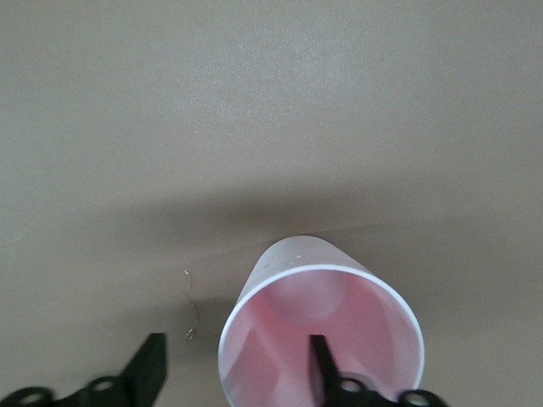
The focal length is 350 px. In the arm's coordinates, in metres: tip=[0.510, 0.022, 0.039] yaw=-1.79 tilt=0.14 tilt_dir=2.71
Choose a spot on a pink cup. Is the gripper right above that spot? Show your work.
Pink cup: at (305, 289)
Where the gripper would land: (237, 350)
Gap right in the picture ≈ 0.037 m
Gap up in the picture ≈ 0.009 m
Picture right, in the arm's axes = (cos(yaw), sin(yaw)) = (cos(-1.79), sin(-1.79)) = (-0.217, -0.976)
Picture up, in the arm's axes = (-sin(yaw), cos(yaw)) = (0.976, -0.217)
Move = gap right × picture right + gap up × picture up = 0.037 × (-0.217, -0.976) + 0.009 × (0.976, -0.217) = (0.001, -0.038) m
Target = tip + move = (0.510, 0.022) + (0.001, -0.038) = (0.511, -0.016) m
Distance to move = √(0.001² + (-0.038)²) = 0.038 m
Lined up (within 0.02 m)? 0.038 ≥ 0.02, so no
